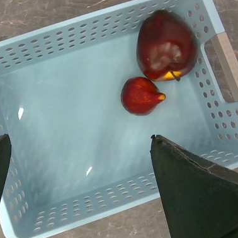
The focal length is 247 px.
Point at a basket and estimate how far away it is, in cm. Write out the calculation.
Pixel: (89, 16)
Opposite edges: (78, 17), (140, 203)
Size in pixels = √((140 - 78)² + (203 - 17)²) = 196 px
Actual size ≈ 21.0 cm
Depth = focal length · actual size / size in pixels = 247 · 21.0 / 196 = 26.5 cm
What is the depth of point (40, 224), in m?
0.272
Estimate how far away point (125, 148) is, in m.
0.337
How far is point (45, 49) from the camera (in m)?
0.310
